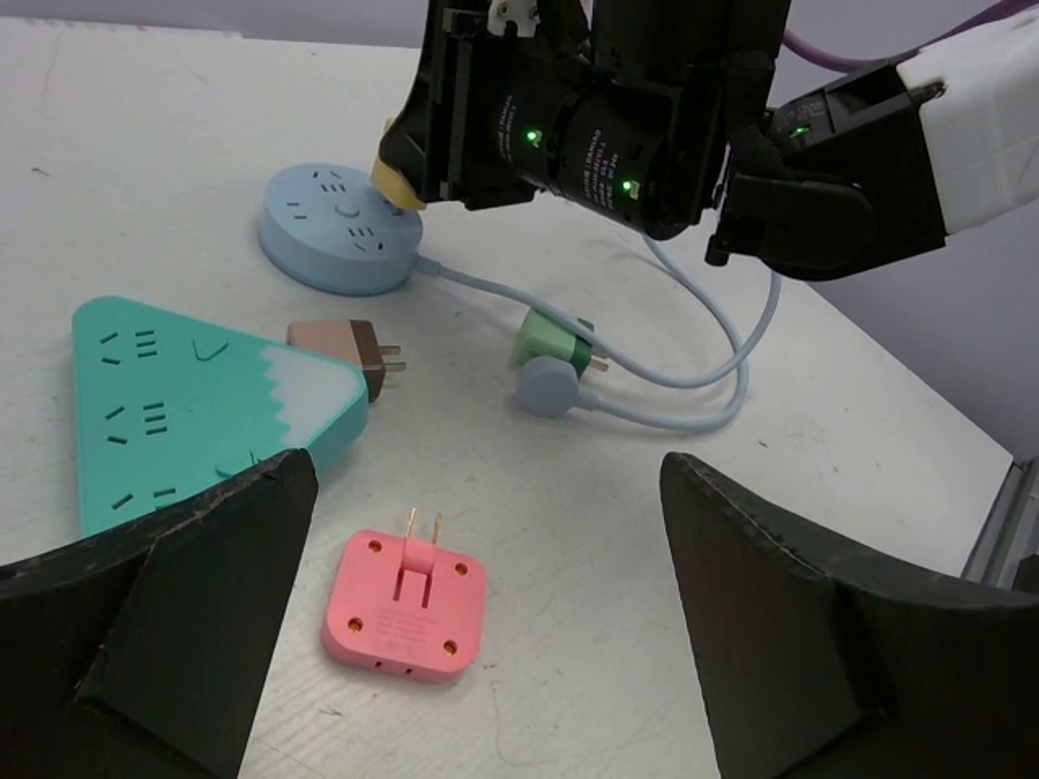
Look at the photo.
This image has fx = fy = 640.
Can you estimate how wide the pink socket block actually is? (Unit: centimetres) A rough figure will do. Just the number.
6
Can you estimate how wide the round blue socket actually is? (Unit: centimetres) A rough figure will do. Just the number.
9
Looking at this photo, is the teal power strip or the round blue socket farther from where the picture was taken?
round blue socket
